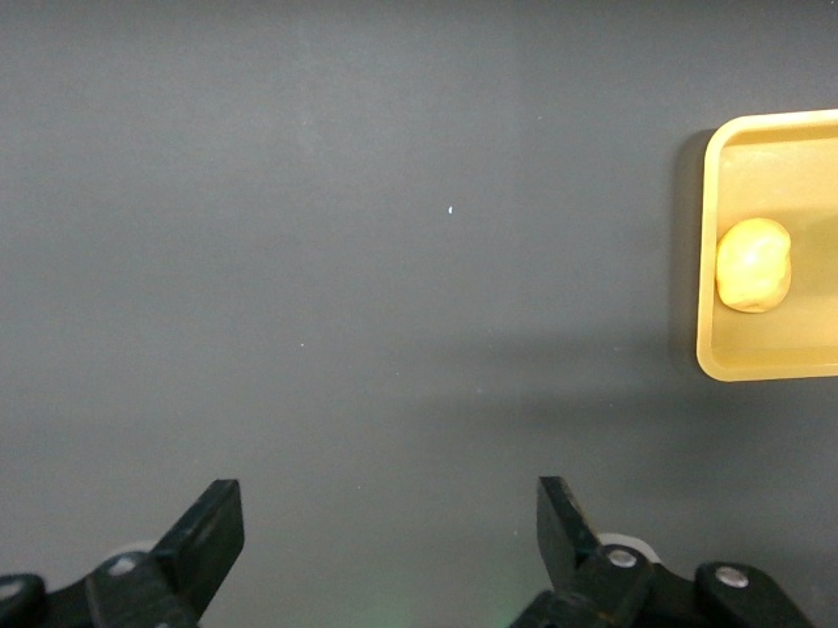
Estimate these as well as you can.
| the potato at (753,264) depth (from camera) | 47.6 centimeters |
